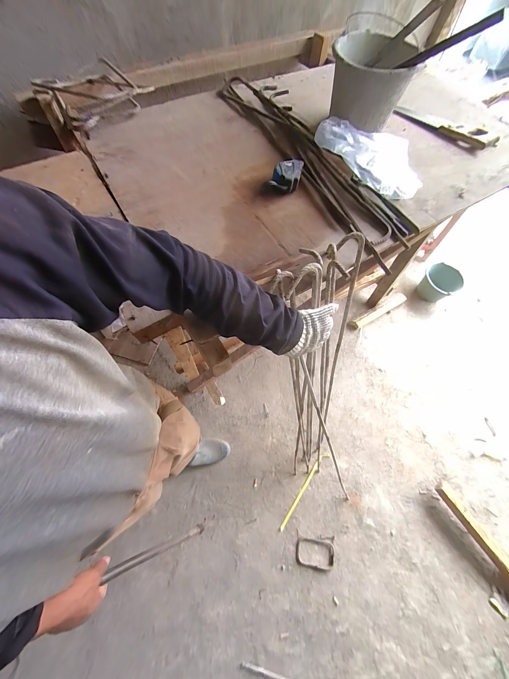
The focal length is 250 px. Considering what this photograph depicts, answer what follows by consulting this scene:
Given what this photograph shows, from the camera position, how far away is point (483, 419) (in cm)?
132.5

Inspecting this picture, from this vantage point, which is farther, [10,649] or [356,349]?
[356,349]

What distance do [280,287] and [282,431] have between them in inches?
40.12

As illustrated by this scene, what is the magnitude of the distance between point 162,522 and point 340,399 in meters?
1.022

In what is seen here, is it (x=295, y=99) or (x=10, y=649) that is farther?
(x=295, y=99)

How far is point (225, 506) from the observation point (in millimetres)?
1129

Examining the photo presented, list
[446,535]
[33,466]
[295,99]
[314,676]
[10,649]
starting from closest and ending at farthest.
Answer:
[33,466], [10,649], [295,99], [314,676], [446,535]

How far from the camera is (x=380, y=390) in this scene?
137.4 centimetres

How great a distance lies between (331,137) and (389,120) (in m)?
0.303

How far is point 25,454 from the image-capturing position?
173 mm

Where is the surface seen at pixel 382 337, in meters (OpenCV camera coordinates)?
(0.790, -0.012, 1.506)

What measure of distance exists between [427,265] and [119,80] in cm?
191.0

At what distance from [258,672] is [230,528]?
44.7 centimetres

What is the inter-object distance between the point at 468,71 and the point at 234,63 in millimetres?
963

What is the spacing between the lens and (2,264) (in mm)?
147

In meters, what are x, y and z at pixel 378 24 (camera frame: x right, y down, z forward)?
(0.325, -0.823, 0.637)

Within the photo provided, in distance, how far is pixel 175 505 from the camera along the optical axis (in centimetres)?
113.0

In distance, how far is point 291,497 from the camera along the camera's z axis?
1150mm

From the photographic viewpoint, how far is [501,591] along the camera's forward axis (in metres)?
1.009

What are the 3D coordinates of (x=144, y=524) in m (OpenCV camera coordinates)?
(-0.479, 0.811, 1.086)

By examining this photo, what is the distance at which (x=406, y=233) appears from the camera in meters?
0.550

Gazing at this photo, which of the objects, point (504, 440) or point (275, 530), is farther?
point (504, 440)

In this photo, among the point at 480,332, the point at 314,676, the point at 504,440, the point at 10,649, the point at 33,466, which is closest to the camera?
the point at 33,466
